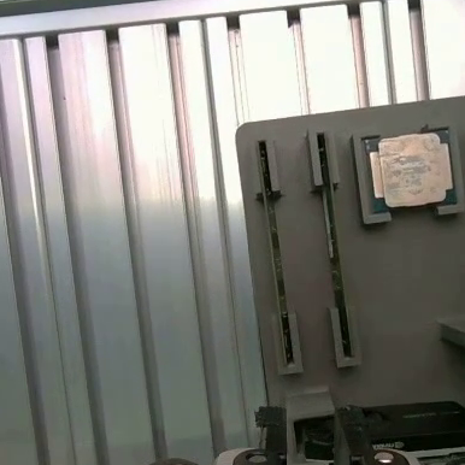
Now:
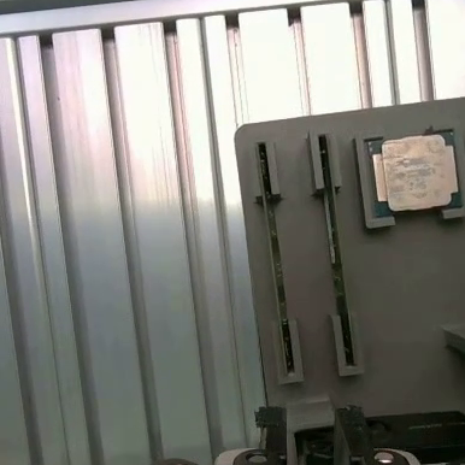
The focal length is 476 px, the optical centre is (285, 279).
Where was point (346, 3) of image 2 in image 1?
[344, 4]
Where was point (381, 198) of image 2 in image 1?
[378, 194]
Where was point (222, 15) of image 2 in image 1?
[223, 16]
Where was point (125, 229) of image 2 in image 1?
[130, 229]
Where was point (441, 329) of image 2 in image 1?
[436, 322]
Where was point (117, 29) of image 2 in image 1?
[121, 30]
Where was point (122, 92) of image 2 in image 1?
[126, 91]
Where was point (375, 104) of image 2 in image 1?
[372, 103]
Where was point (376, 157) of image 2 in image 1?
[373, 154]
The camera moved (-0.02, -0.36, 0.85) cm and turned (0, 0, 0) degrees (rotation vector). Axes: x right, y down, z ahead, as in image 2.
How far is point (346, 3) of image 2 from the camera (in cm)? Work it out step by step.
Match in image 1: (344, 4)
Lens distortion: small
Corrected for the turn = (344, 4) rotated by (0, 0, 0) degrees = (344, 4)
Disparity in x = 344 - 346 = -2 px, too small to triangulate
Depth by eye ≈ 30.2 cm
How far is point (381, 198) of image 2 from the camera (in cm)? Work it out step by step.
Match in image 1: (378, 194)
Lens distortion: small
Corrected for the turn = (378, 194) rotated by (0, 0, 0) degrees = (378, 194)
Disparity in y = 194 - 198 = -4 px, too small to triangulate
Depth by eye ≈ 28.5 cm
